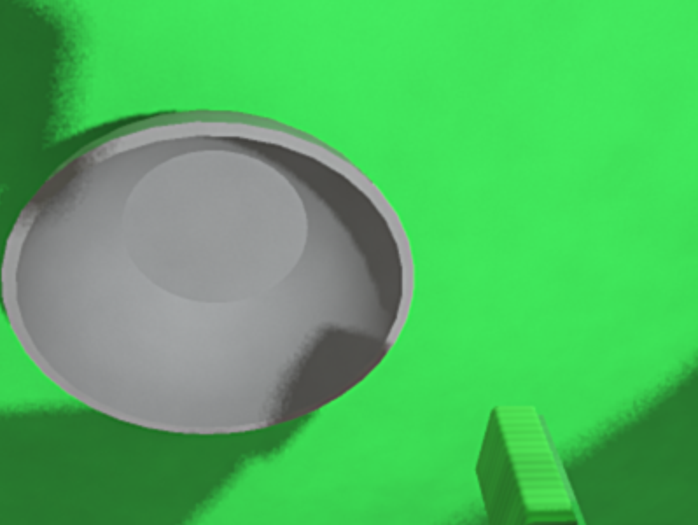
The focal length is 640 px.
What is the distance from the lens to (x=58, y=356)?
0.168 meters

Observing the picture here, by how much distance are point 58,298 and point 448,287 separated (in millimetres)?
126

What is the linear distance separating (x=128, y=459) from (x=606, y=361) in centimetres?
20.2

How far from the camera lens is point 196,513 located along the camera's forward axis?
284 mm

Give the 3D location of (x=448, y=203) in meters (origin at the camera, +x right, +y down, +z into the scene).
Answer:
(0.031, -0.018, 0.203)

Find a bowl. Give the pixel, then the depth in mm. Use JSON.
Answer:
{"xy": [207, 273], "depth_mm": 198}

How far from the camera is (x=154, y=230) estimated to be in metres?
0.185

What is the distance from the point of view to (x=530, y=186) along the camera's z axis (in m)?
0.205

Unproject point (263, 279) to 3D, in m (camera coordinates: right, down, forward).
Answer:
(-0.027, 0.006, 0.203)

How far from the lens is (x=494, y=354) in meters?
0.251

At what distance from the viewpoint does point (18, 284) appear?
149 mm

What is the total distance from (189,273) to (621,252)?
0.150 meters

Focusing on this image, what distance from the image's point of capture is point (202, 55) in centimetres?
16.2

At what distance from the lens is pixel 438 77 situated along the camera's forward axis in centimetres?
17.7
